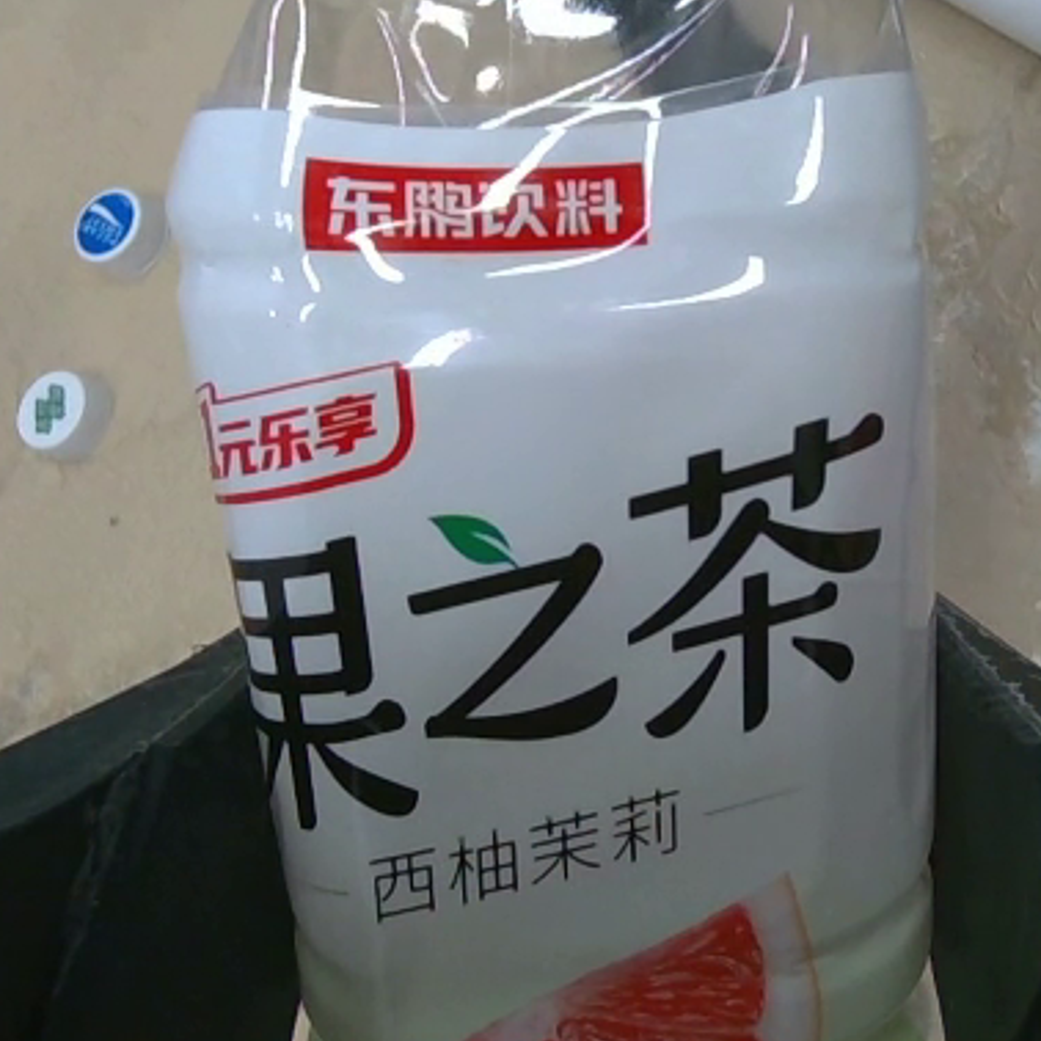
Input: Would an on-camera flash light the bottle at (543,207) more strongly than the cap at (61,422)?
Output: yes
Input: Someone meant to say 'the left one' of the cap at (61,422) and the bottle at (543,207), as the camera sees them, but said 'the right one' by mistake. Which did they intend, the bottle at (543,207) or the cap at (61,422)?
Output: the cap
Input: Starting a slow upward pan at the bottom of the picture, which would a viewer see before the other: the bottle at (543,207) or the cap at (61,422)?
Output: the cap
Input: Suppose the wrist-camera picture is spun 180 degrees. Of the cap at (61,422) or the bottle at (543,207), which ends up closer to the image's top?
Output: the cap
